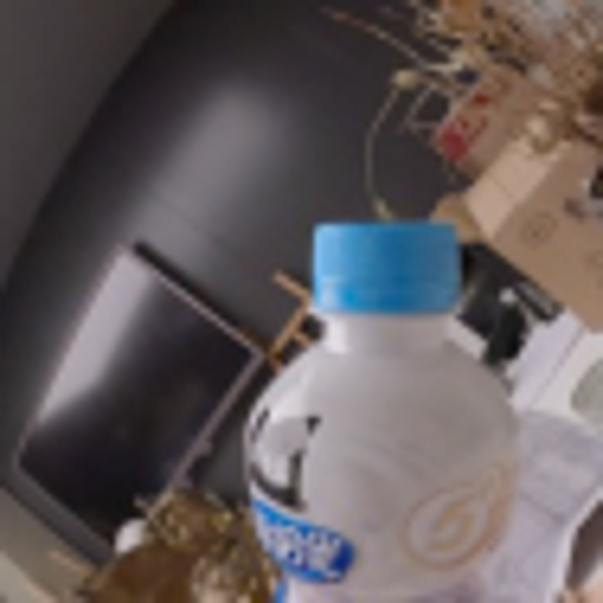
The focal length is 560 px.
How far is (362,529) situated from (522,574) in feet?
1.66

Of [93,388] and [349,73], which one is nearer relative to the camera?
[349,73]

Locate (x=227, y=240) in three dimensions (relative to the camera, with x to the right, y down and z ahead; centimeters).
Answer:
(-35.7, -29.8, 267.0)

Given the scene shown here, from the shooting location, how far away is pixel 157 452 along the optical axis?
2.79m

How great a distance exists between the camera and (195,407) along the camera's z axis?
106.70 inches

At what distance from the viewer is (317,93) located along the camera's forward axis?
2.50 metres

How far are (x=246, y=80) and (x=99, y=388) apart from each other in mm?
1703

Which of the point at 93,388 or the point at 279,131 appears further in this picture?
the point at 93,388

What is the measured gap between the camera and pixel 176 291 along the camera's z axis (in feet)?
8.68

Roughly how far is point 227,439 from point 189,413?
0.815 feet

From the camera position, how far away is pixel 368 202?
8.254ft

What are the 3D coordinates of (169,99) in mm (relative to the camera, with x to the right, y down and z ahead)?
(-679, -1025, 2638)

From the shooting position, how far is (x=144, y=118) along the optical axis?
2674 millimetres

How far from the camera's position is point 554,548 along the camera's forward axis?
0.46 m

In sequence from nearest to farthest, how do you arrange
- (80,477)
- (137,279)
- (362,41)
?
1. (362,41)
2. (137,279)
3. (80,477)

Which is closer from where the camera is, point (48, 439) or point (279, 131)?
point (279, 131)

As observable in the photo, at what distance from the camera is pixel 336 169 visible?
2.53m

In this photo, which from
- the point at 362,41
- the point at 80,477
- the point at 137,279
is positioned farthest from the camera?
the point at 80,477

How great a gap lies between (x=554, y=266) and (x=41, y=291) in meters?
2.85

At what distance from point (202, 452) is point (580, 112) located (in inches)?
103.80

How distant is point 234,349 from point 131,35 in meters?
1.69

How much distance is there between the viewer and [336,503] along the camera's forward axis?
0.08 m

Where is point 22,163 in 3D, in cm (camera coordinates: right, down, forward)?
(-137.7, -71.7, 243.7)
